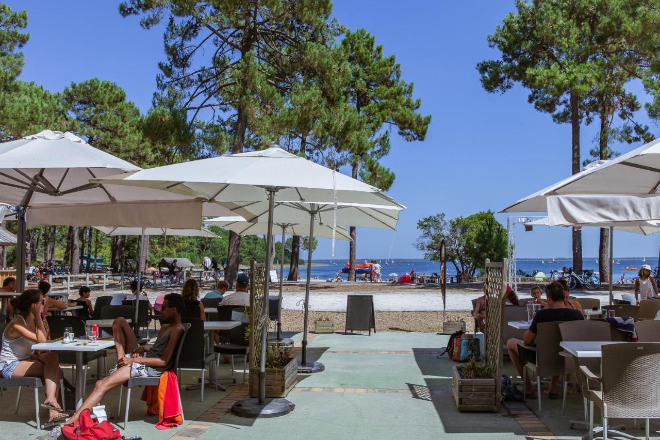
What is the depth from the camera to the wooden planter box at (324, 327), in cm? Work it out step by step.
Opposite edges: (314, 327), (333, 326)
True size parallel to the image plane ≈ 36.5 cm
Apparent size = √((333 - 314)² + (327 - 326)²) = 19 px
Focal length ≈ 600 px
Depth = focal length · true size / apparent size = 600 · 36.5 / 19 = 1152.6 cm
